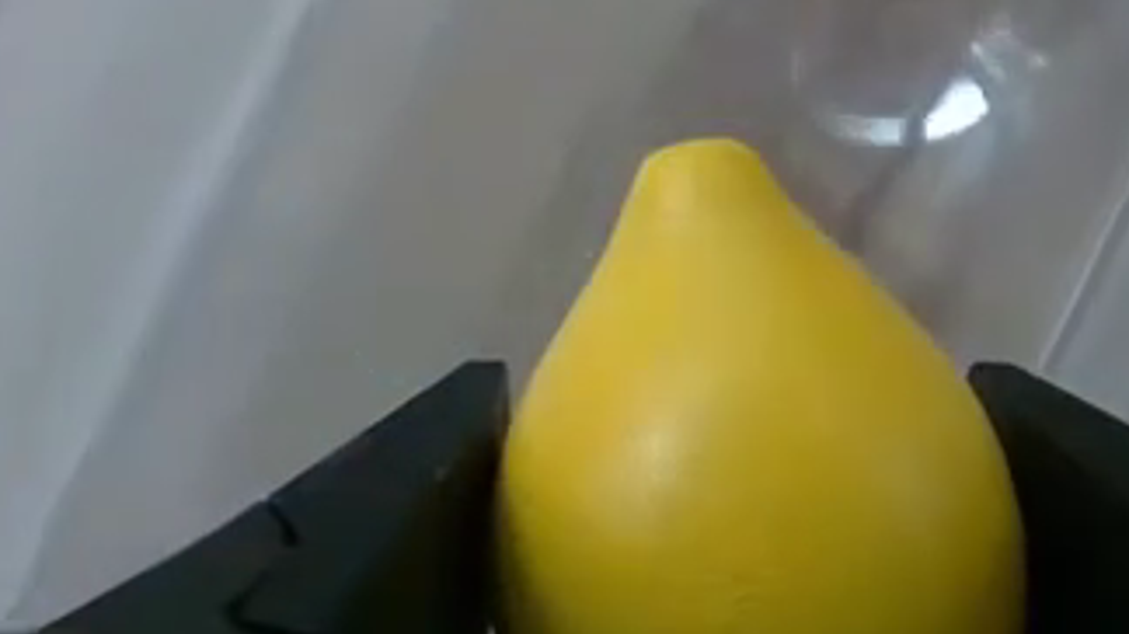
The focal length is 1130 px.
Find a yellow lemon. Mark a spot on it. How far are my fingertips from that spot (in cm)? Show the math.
Where the fingertips would meet: pixel (762, 426), depth ~ 11.0 cm
Yellow lemon: pixel (761, 513), depth ~ 8.0 cm
Ahead = object depth - fingertip depth = 8.0 - 11.0 = -3.0 cm
Right of the fingertips ~ -0.3 cm
Down from the fingertips ~ 0.1 cm
Total distance = sqrt(ahead**2 + right**2 + down**2) = sqrt((-3.0)**2 + (-0.3)**2 + 0.1**2) = 3.0 cm
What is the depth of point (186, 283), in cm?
16.7
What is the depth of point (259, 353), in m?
0.17
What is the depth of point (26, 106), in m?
0.17
